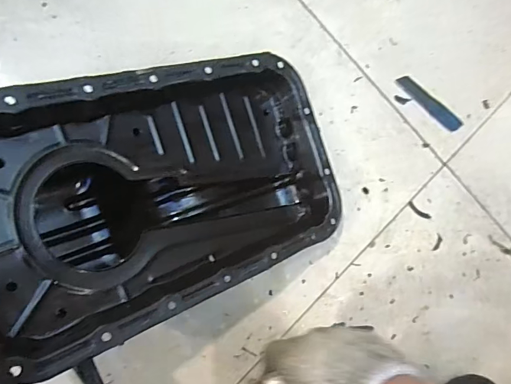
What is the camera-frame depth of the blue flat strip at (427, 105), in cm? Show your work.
Opposite edges: (399, 77), (458, 129)
Actual size across the view ~ 9.9 cm
Size in pixels = sqrt((458 - 399)**2 + (129 - 77)**2) = 79 px
Focal length ~ 400 px
Depth = focal length * actual size / size in pixels = 400 * 9.9 / 79 = 50.1 cm
